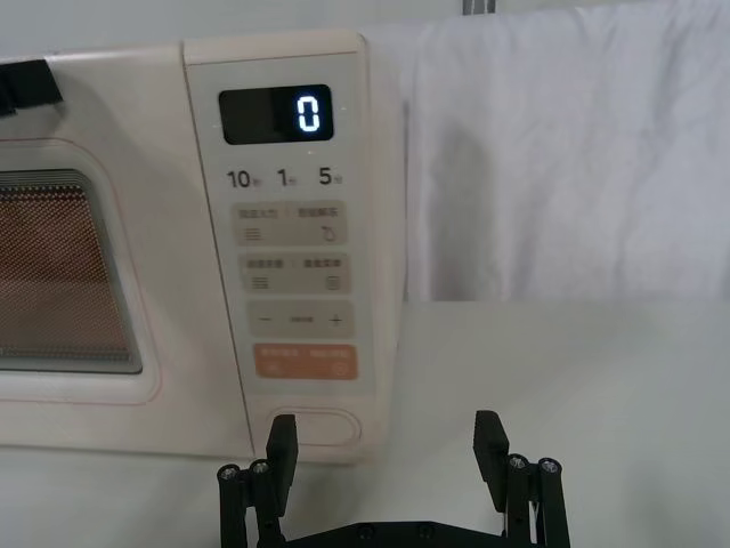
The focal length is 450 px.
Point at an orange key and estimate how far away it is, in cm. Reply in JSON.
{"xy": [305, 362], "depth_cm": 25.2}
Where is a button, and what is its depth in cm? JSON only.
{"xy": [316, 427], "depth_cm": 27.0}
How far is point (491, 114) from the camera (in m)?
0.515
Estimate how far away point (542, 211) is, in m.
0.551
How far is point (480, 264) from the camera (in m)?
0.585
